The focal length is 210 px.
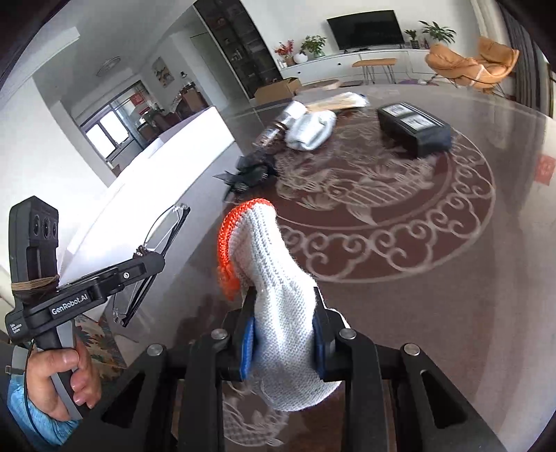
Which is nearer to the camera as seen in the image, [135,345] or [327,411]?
[327,411]

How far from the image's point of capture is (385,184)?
0.184 meters

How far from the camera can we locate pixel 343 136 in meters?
0.264

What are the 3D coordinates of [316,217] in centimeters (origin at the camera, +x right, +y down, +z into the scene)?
(3.1, -1.9, 19.2)

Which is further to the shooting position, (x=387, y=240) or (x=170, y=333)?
(x=170, y=333)

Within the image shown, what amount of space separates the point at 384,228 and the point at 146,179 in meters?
0.361

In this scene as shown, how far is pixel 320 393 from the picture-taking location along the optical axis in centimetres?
7.3

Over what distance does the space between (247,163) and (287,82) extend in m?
2.743

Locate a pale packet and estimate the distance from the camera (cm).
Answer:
(341, 101), 31.9 cm

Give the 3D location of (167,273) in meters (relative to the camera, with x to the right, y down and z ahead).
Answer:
(-0.142, 0.043, 0.236)

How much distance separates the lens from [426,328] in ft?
0.331

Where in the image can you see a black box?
(414, 130)

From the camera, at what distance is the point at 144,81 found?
132.94 inches

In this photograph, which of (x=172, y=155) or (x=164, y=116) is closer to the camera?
(x=172, y=155)

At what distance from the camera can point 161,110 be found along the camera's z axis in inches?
142.02

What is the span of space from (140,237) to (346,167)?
1.078ft

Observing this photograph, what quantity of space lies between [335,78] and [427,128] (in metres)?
2.820

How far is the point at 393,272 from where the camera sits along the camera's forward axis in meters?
0.133

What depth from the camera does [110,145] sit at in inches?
137.89

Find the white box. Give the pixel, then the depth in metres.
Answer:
(167, 167), 0.343 metres

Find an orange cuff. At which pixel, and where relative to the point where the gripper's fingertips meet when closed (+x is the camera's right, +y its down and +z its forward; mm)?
(226, 235), offset (-30, -38, -20)

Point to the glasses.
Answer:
(167, 226)
